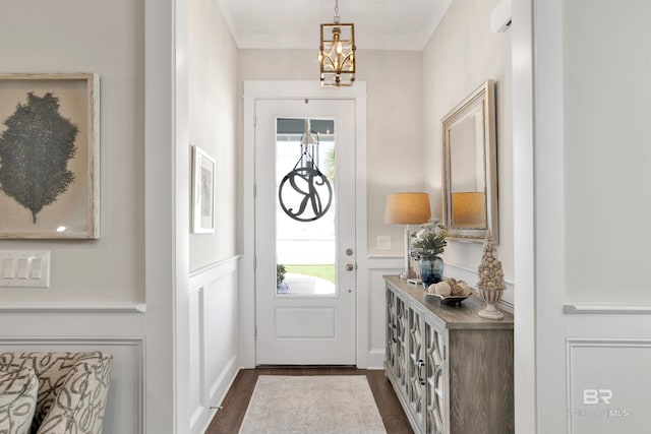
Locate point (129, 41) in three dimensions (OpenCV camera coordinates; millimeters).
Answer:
(-624, -561, 1311)

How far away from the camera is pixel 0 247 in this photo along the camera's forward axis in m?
1.30

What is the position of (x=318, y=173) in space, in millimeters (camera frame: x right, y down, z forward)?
(-58, -384, 3609)

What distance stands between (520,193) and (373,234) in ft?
7.54

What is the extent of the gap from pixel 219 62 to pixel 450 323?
2.34 meters

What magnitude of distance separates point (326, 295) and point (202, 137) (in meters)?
1.77

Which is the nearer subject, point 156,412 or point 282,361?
point 156,412

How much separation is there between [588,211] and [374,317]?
250 centimetres

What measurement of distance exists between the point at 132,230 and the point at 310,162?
7.97 ft

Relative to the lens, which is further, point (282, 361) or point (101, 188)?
point (282, 361)

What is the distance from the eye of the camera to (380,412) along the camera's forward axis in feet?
8.87

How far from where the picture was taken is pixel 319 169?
362 centimetres

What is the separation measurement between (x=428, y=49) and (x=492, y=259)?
7.64 feet

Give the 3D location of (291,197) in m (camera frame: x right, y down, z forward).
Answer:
(-0.30, -0.17, 3.61)

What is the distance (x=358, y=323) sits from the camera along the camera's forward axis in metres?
3.57

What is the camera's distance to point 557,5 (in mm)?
1243

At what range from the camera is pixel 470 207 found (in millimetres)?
2459

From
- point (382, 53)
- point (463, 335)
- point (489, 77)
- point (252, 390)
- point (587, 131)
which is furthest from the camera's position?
point (382, 53)

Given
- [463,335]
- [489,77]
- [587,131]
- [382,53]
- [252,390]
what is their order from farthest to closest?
[382,53], [252,390], [489,77], [463,335], [587,131]

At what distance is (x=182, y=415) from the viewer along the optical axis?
1.35 m

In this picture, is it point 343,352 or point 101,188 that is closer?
point 101,188

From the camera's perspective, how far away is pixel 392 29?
3469mm

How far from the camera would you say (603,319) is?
1.25 metres
